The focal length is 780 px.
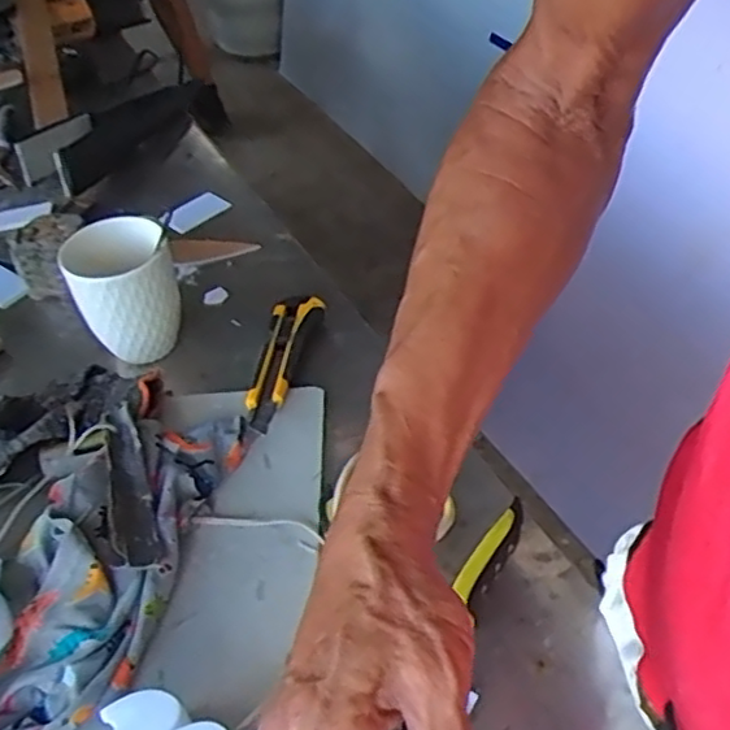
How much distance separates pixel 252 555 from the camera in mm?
513

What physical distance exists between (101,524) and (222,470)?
9.1 cm

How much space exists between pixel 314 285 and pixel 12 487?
0.296 metres

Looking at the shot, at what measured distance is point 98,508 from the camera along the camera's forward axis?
503 mm

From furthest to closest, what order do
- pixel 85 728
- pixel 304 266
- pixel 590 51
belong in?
pixel 304 266, pixel 85 728, pixel 590 51

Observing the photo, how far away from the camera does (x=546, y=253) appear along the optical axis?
0.359 metres

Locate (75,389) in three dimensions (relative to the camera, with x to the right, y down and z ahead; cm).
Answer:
(-23.0, 1.9, 61.9)

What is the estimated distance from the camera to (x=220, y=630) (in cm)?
47.9

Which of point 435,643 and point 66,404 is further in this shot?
point 66,404

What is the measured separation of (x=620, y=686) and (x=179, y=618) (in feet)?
0.871

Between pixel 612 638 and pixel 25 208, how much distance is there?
2.309 feet

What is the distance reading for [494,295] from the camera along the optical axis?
344 mm

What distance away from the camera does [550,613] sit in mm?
478

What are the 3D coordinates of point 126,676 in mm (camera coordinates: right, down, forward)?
(-137, 178, 446)

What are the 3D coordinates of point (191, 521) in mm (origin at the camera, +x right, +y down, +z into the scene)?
(-116, 105, 523)

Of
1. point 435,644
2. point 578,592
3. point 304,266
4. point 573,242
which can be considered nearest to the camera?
point 435,644

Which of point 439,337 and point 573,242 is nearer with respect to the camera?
point 439,337

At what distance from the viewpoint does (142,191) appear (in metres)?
0.906

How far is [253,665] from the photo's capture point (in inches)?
18.27

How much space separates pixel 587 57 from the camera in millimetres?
332

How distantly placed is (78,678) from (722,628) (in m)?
0.344

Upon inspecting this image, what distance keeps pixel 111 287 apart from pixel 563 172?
353mm
